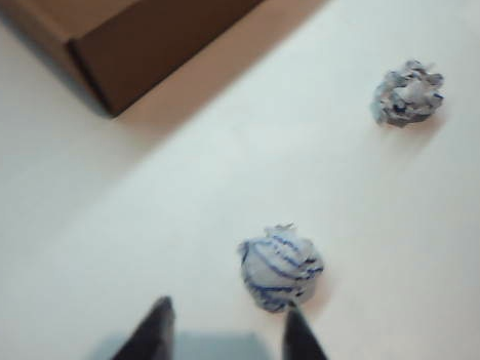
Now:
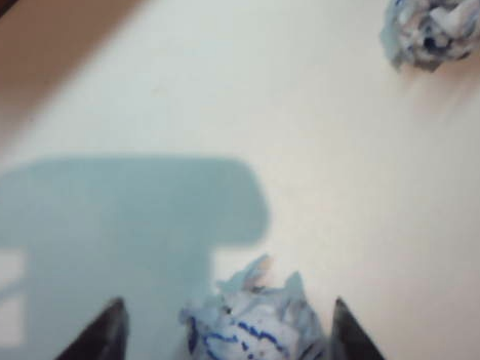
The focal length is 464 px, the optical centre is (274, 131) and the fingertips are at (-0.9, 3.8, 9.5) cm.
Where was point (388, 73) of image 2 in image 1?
[373, 128]
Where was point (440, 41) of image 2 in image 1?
[400, 104]
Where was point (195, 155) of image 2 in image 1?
[254, 164]
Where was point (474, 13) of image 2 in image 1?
[418, 89]
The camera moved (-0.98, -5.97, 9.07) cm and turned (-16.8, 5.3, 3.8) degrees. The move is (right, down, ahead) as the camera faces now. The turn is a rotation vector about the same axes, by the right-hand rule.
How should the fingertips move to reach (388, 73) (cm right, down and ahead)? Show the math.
Match in image 1: (373, 128)
Lens distortion: small
Without the rotation = (373, 128) rotated by (16.8, -5.3, -3.8) degrees = (327, -17)
Shift in y = -17 - 73 = -90 px
Pixels from centre = -17 - 131 = -148 px
Depth = (focal length * move down - pixels from centre * move ahead) / shift = (464 * (-5.97) - (-148) * 9.07) / (-90) = (-2770.08 - (-1342.36)) / (-90) = -1427.72 / (-90) = 15.9 cm
Right of the camera = (x - centre x) * depth / focal length = (388 - 274) * 15.9 / 464 = 3.9 cm
Down from the camera = (y - centre y) * depth / focal length = (73 - 131) * 15.9 / 464 = -2.0 cm
From the fingertips = (right, down, depth) - fingertips = (3.9, -2.0, 15.9) - (-0.9, 3.8, 9.5) = (4.8, -5.8, 6.4) cm
Between the fingers? no
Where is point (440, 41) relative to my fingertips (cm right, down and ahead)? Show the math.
Match in image 1: (400, 104)
Lens distortion: small
Without the rotation = (400, 104) rotated by (16.8, -5.3, -3.8) degrees = (354, -44)
Shift in x = 354 - 440 = -86 px
Pixels from centre = 354 - 274 = 80 px
Depth = (focal length * move right - pixels from centre * move ahead) / shift = (464 * (-0.98) - 80 * 9.07) / (-86) = (-454.72 - 725.6) / (-86) = -1180.32 / (-86) = 13.7 cm
Right of the camera = (x - centre x) * depth / focal length = (440 - 274) * 13.7 / 464 = 4.9 cm
Down from the camera = (y - centre y) * depth / focal length = (41 - 131) * 13.7 / 464 = -2.7 cm
From the fingertips = (right, down, depth) - fingertips = (4.9, -2.7, 13.7) - (-0.9, 3.8, 9.5) = (5.8, -6.5, 4.2) cm
Between the fingers? no
